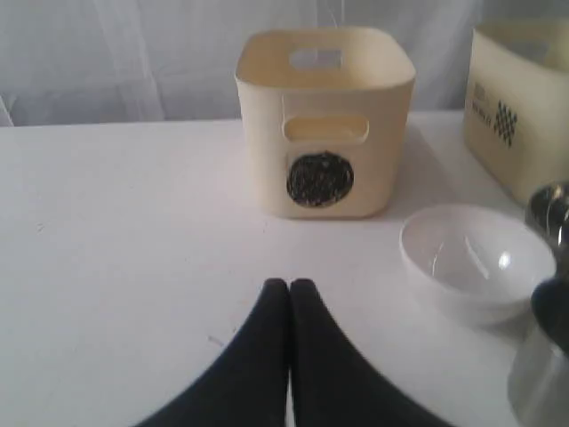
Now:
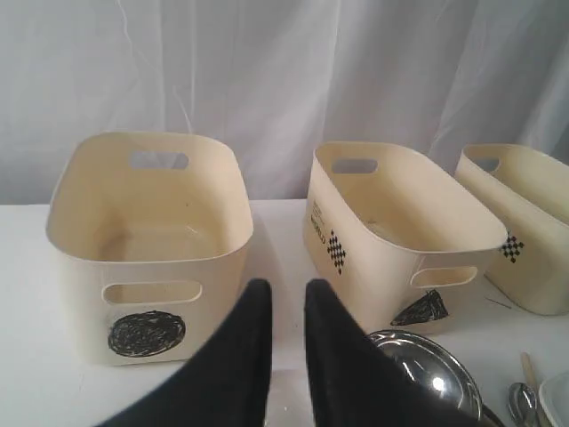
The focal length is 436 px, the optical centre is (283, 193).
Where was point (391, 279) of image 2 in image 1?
out of view
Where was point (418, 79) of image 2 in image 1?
out of view
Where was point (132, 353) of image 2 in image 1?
[307, 202]
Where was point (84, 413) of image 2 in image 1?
[269, 243]
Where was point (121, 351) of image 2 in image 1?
[297, 198]
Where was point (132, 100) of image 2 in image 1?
[288, 18]
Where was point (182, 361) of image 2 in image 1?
[350, 217]
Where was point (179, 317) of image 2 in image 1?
[347, 162]
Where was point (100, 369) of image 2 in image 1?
[278, 218]
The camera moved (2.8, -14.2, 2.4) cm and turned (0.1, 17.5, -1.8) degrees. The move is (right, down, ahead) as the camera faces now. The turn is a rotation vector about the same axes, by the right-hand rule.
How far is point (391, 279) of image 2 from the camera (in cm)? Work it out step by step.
Match in image 1: out of view, so can't triangulate
Estimated depth ≈ 44.2 cm
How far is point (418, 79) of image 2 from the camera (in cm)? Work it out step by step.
Match in image 1: out of view, so can't triangulate
Estimated depth ≈ 75.6 cm
